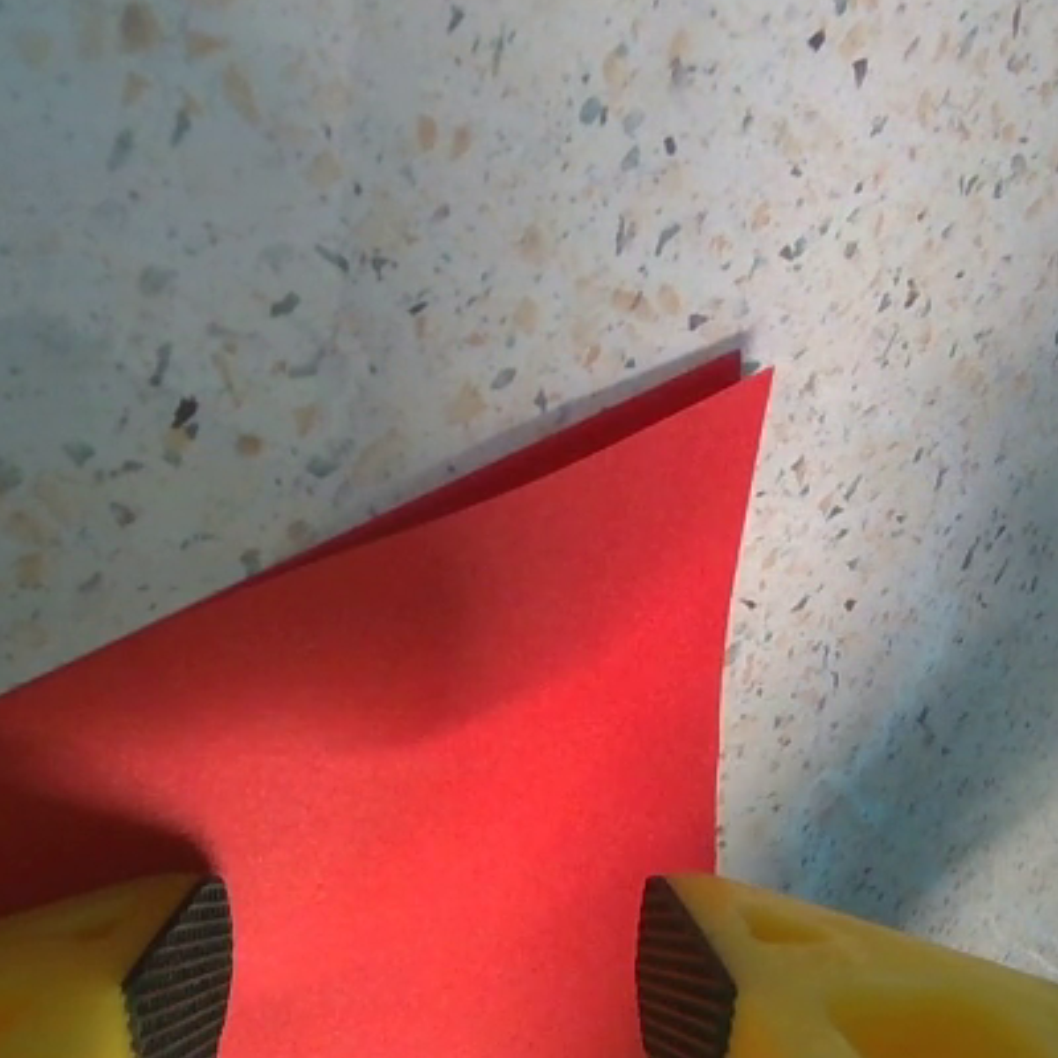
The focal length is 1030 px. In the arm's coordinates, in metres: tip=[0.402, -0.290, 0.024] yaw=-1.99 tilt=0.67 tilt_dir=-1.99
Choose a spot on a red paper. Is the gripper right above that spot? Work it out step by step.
Red paper: at (432, 741)
Where the gripper would land: (354, 850)
Offset right in the image ≈ 0.010 m
Offset up in the image ≈ 0.010 m
Image right, in the arm's axes = (cos(yaw), sin(yaw)) = (cos(-1.99), sin(-1.99)) = (-0.407, -0.913)
Image up, in the arm's axes = (-sin(yaw), cos(yaw)) = (0.913, -0.407)
Move = offset right * image right + offset up * image up = 0.010 * (-0.407, -0.913) + 0.010 * (0.913, -0.407) = (0.005, -0.013) m
Goal = tip + move = (0.402, -0.290) + (0.005, -0.013) = (0.407, -0.303) m
Length of the move = sqrt(0.005^2 + (-0.013)^2) = 0.014 m
Lined up (within 0.02 m)? 0.014 < 0.02, so yes
